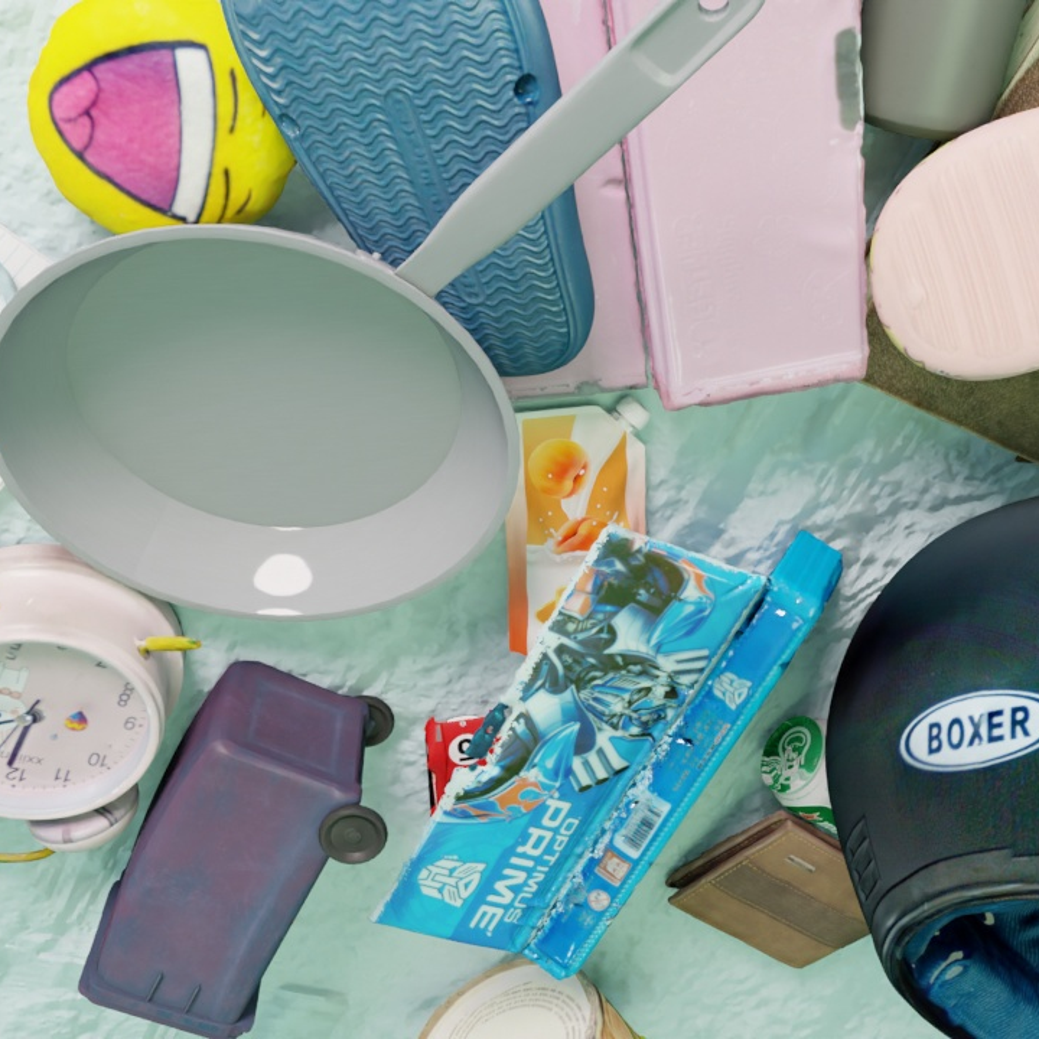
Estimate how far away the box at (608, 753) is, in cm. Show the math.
Endpoints: (808, 532), (527, 957)
True size: about 24.1 cm
Size in the image = sqrt((808 - 527)^2 + (957 - 532)^2) = 509 px
Focal length: about 1320 px
Depth = focal length * true size / size in the image = 1320 * 24.1 / 509 = 62.5 cm
